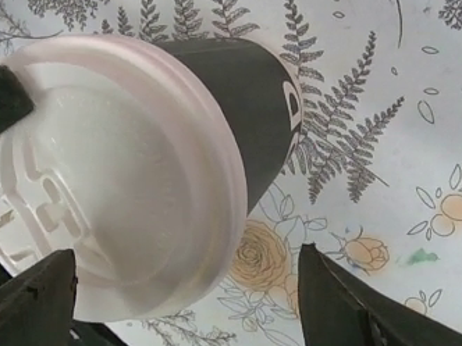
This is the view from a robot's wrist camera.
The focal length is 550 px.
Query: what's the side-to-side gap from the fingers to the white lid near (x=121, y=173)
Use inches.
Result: 0.7 to the left
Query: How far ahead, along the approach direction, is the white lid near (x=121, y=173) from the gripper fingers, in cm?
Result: 1.6
